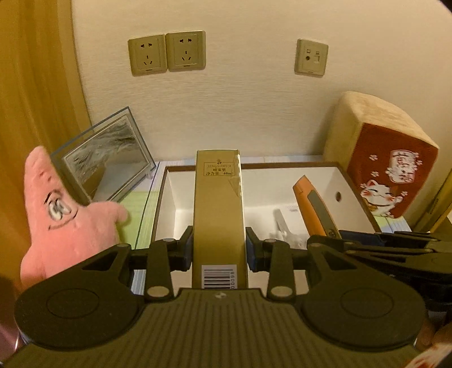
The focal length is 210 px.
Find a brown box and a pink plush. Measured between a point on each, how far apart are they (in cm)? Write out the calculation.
Brown box: at (219, 228), depth ~ 13.4 cm
Pink plush: at (68, 231), depth ~ 22.7 cm
Gap in the image plane ~ 21.1 cm
Depth gap = 22.7 - 13.4 = 9.3 cm
Total distance = sqrt(gap in the image plane**2 + depth gap**2) = sqrt(21.1**2 + 9.3**2) = 23.1 cm
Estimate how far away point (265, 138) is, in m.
0.555
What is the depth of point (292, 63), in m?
0.424
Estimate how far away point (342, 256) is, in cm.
7.7
